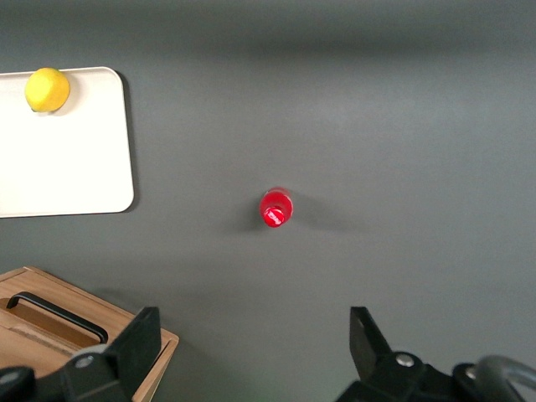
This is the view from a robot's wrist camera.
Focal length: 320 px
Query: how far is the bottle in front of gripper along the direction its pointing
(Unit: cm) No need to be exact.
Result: 34 cm.
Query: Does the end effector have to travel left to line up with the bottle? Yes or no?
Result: No.
